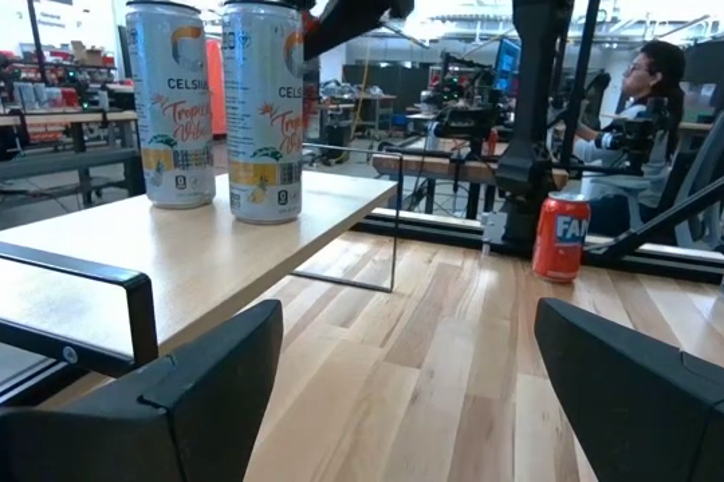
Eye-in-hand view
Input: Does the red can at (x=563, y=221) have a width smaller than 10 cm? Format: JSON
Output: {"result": true}
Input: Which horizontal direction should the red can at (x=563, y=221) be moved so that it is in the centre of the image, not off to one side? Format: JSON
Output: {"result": "left"}
